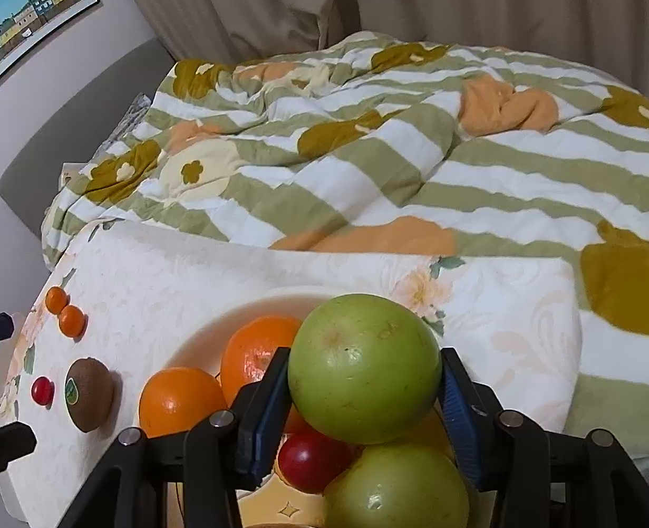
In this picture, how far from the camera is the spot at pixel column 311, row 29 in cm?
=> 104.1
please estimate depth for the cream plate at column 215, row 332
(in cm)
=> 17.9
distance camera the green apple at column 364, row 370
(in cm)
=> 8.5
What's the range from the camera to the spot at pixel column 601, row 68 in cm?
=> 64.7
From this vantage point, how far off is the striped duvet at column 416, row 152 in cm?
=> 49.9
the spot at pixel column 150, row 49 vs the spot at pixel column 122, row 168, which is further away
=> spot at pixel column 150, row 49
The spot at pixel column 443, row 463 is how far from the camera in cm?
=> 9.2
